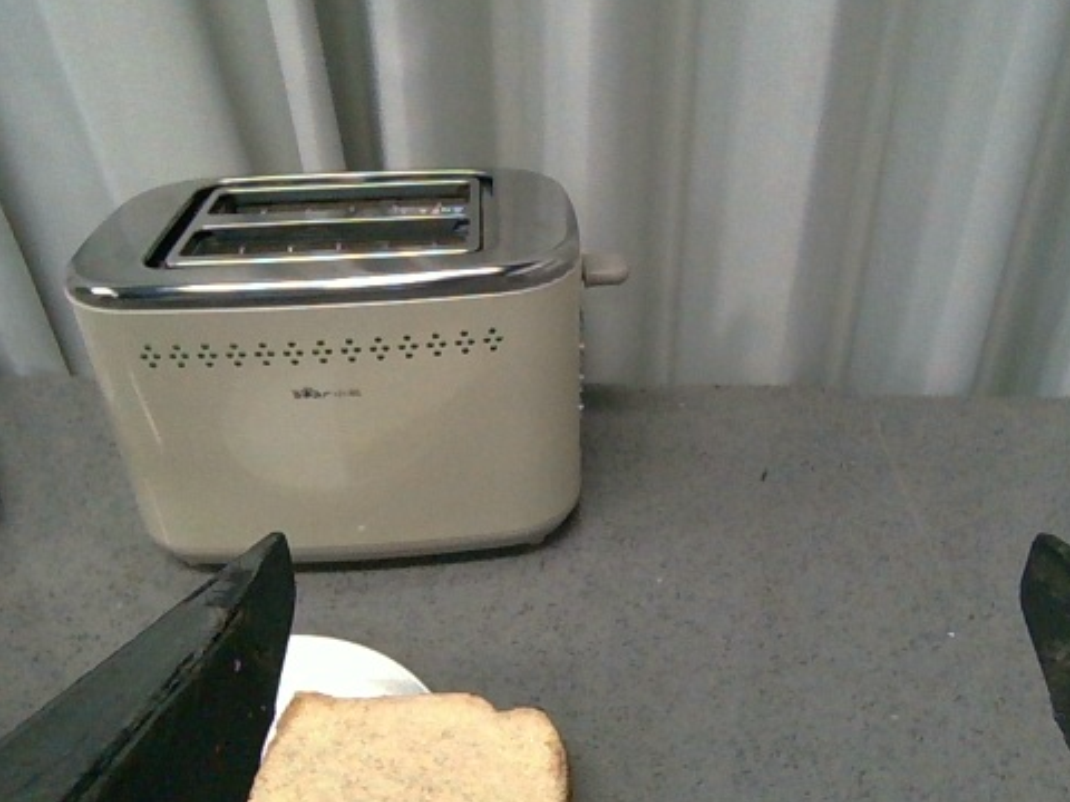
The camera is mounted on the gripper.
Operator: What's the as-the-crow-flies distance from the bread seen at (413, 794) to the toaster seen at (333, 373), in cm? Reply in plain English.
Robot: The distance separating the bread and the toaster is roughly 19.0 centimeters.
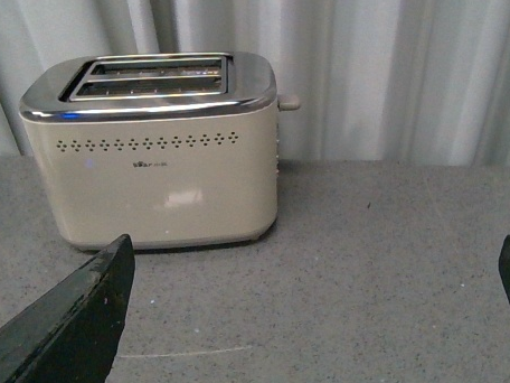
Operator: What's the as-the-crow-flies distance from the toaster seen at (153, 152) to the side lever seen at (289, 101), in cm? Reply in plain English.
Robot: The distance separating the toaster and the side lever is roughly 17.4 centimeters.
